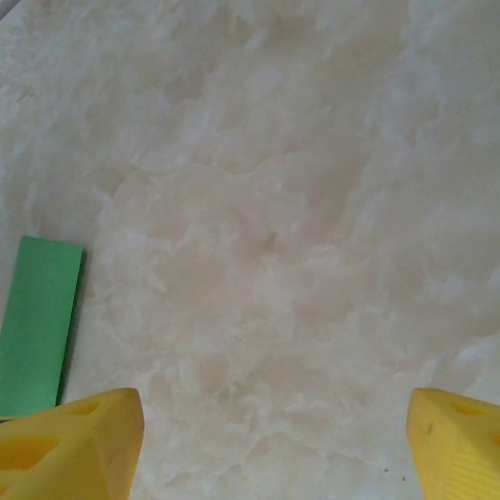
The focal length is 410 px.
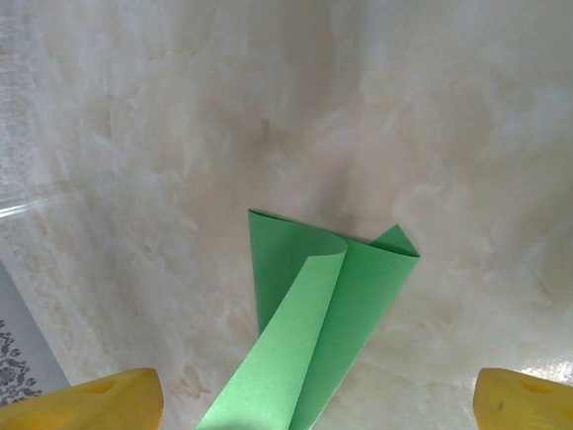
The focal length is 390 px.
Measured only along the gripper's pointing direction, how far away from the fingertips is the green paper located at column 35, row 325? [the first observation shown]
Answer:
About 20.4 cm
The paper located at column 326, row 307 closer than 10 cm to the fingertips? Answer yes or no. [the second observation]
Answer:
Yes
